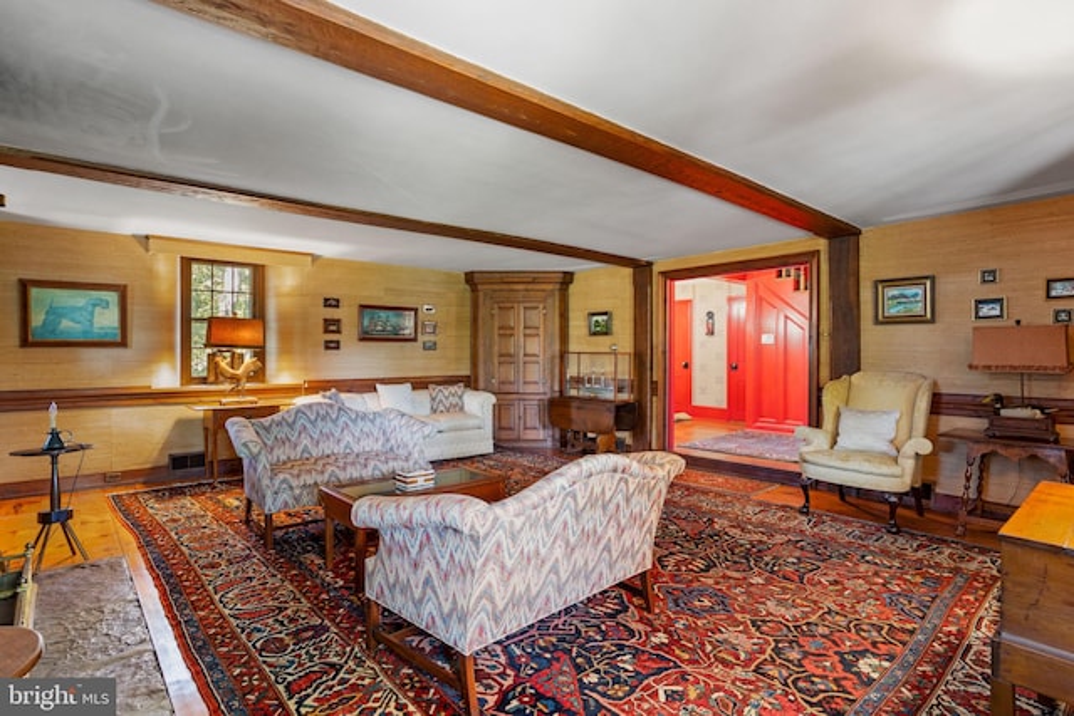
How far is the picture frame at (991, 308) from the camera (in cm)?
428.5
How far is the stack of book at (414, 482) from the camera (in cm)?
331.2
